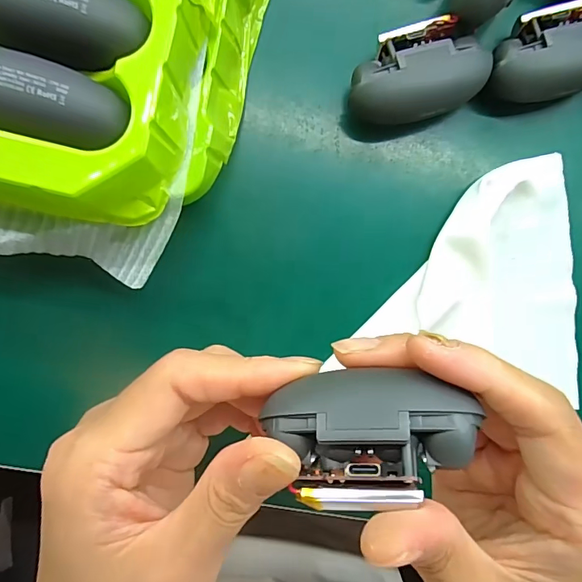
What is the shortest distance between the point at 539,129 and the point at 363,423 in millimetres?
191

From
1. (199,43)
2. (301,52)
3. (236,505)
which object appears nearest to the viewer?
(236,505)

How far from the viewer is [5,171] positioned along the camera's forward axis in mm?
145

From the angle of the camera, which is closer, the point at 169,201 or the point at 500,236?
the point at 169,201

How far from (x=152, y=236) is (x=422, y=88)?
5.20 inches

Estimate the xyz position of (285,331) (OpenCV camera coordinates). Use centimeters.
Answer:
(-0.2, 2.0, 21.3)

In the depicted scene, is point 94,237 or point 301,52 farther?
point 301,52

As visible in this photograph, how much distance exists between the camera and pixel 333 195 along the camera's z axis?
213 mm

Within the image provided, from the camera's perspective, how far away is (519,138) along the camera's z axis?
0.22 m

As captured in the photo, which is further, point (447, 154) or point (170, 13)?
point (447, 154)

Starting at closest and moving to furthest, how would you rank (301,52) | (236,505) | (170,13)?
1. (236,505)
2. (170,13)
3. (301,52)

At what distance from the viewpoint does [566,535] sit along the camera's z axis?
122 mm

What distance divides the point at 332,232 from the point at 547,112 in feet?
0.42

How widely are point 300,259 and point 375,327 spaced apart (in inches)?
1.95

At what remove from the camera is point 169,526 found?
133mm

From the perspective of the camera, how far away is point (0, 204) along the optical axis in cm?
17.6

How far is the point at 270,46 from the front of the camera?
20.9 cm

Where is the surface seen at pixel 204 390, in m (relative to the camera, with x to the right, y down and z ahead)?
(-0.027, 0.031, 0.136)

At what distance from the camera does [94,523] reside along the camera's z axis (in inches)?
5.11

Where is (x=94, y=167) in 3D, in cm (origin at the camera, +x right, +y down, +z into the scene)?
(-6.4, -4.0, 14.7)

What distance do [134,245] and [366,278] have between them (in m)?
0.11

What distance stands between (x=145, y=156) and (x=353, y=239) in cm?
10.5

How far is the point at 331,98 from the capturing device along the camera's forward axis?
21.1cm
